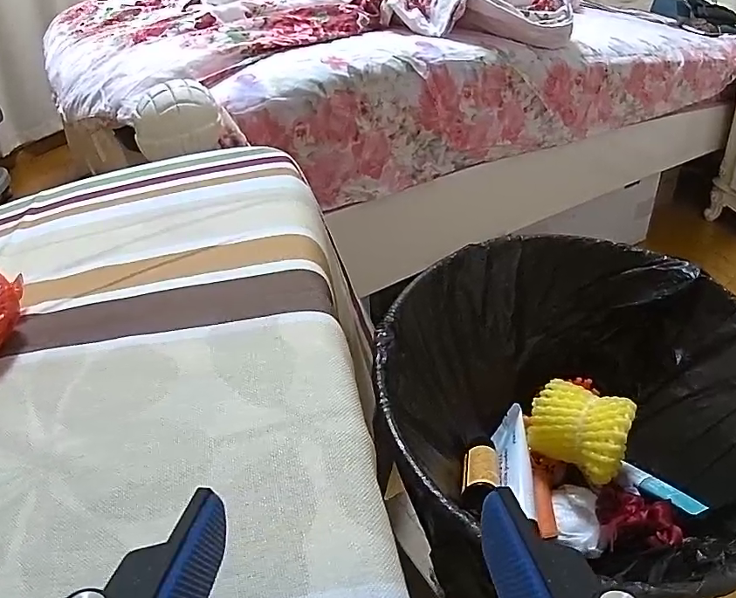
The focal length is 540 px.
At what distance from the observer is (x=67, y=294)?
0.228 m

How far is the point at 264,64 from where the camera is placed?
634 mm

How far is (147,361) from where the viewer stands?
19.0 cm

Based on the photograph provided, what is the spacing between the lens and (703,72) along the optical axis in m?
1.132

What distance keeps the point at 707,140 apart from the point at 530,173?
892mm

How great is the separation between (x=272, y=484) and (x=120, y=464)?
51mm

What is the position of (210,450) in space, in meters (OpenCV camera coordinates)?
(-0.049, 0.047, 0.158)

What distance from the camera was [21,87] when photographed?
2191mm

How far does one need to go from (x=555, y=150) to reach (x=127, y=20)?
1.312 metres

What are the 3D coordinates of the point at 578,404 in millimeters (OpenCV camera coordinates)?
(131, 63, 313)

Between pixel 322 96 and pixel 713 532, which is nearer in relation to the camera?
pixel 713 532

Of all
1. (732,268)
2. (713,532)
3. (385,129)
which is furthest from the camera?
(732,268)

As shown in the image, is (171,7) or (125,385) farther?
(171,7)

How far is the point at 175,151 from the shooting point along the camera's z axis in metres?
0.515

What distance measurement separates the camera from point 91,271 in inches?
9.60

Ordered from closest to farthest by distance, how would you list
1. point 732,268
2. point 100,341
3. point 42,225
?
point 100,341, point 42,225, point 732,268

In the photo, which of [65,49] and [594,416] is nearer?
[594,416]

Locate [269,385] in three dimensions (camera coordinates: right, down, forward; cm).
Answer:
(-3.4, 2.9, 18.1)

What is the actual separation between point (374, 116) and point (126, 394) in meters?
0.587

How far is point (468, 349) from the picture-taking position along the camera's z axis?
1.217 feet

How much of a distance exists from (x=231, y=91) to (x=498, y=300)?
40.8 cm

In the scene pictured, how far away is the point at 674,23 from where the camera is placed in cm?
133.1

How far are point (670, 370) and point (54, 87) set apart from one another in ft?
4.248
